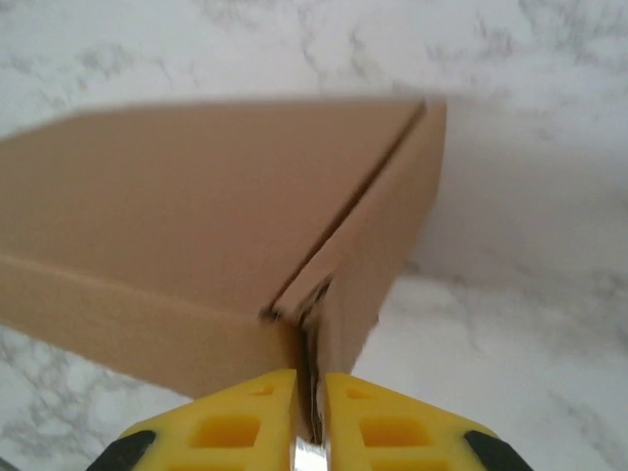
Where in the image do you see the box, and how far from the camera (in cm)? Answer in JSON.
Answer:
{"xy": [186, 201], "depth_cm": 13.8}

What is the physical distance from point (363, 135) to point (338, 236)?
69 mm

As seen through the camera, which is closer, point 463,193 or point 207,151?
point 207,151

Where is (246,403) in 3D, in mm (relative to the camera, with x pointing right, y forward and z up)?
(-12, 73, -31)

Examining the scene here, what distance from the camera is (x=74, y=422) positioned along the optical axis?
0.301 meters

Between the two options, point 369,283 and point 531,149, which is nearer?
point 369,283

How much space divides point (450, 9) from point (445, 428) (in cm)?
25.6

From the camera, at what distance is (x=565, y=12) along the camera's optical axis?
219 mm

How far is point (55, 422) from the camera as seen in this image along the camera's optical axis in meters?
0.309

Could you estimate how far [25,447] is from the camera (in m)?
0.317

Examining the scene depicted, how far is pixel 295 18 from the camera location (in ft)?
0.973

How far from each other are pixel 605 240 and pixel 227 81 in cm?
26.7

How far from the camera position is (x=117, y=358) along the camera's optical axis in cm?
13.6

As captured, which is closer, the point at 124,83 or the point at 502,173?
the point at 502,173

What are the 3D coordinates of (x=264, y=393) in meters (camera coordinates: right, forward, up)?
(-0.010, 0.080, -0.031)

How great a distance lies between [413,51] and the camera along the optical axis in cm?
25.1

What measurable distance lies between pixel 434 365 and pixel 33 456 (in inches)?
12.55

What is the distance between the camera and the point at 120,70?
1.218 feet
